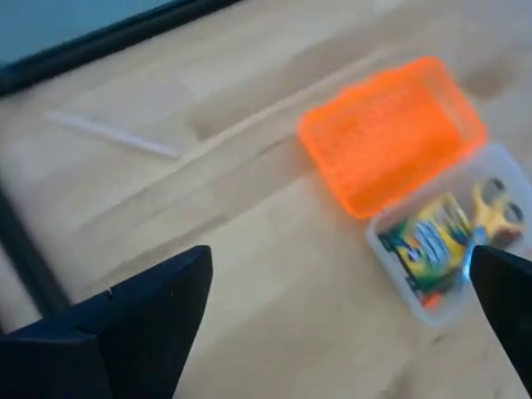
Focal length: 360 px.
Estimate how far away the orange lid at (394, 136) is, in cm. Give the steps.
Real size ≈ 14.3 cm
Opposite edges: (361, 82), (423, 183)
Size in the image = √((423 − 361)² + (183 − 82)²) = 119 px
Depth = focal length × real size ÷ size in the image = 360 × 14.3 ÷ 119 = 43.3 cm
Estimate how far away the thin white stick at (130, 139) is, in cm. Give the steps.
Real size ≈ 14.4 cm
Opposite edges: (47, 112), (180, 155)
Size in the image = √((180 − 47)² + (155 − 112)²) = 140 px
Depth = focal length × real size ÷ size in the image = 360 × 14.4 ÷ 140 = 37.0 cm
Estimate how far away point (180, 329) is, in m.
0.087
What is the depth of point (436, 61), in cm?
46.3
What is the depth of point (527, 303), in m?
0.079
